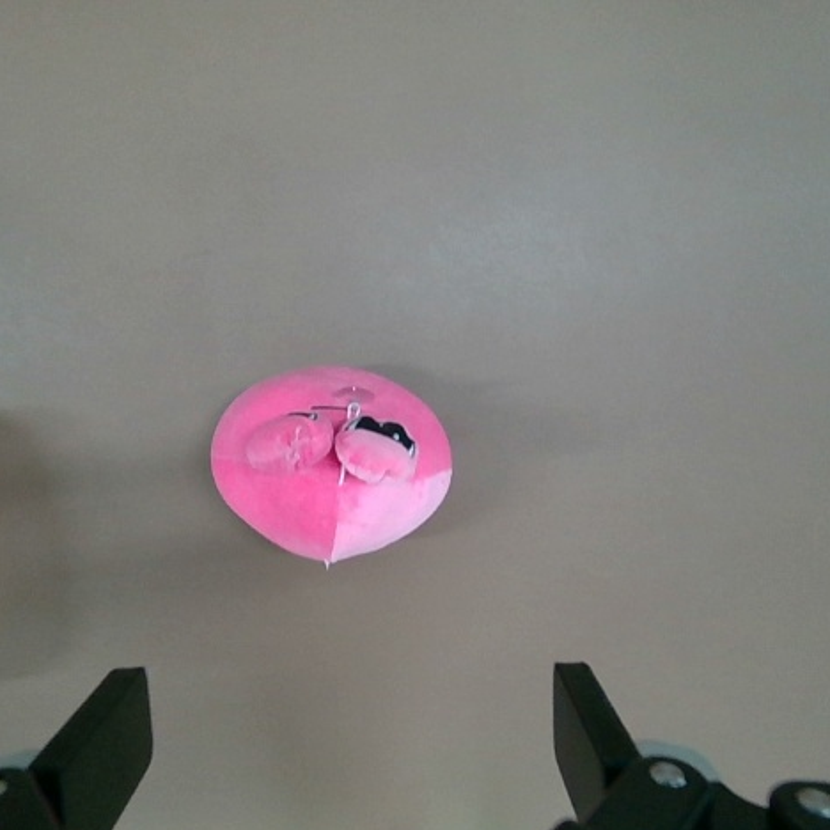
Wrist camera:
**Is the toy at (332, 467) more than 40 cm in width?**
nope

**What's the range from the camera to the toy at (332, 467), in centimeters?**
47 cm

